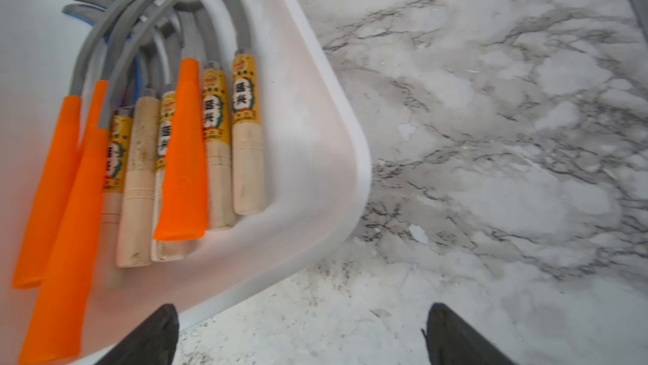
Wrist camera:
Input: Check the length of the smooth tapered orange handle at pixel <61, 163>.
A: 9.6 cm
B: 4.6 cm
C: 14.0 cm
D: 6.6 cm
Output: C
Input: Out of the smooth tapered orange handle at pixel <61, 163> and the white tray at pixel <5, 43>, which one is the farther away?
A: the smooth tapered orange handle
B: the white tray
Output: B
